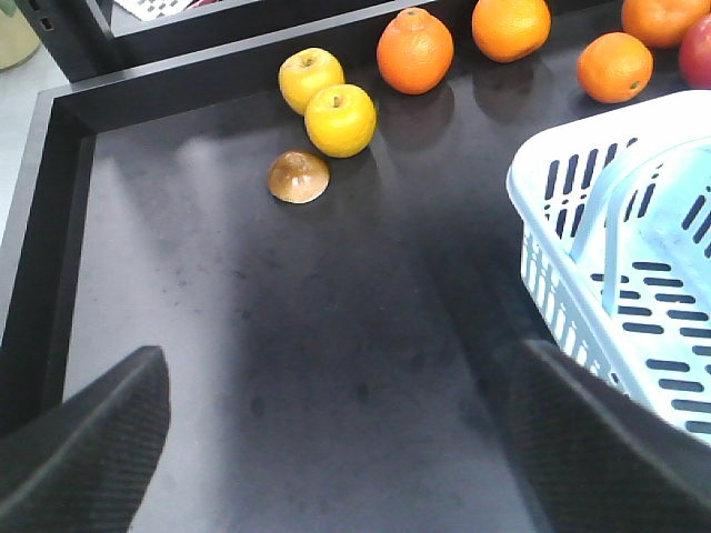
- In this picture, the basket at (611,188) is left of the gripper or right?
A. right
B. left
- A
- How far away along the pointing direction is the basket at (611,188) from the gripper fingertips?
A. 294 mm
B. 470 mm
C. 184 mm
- C
